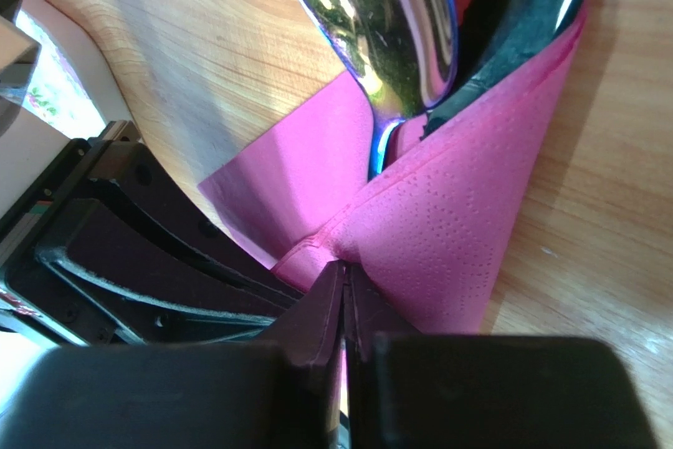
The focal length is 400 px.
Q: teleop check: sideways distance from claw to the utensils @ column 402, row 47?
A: right by 11 mm
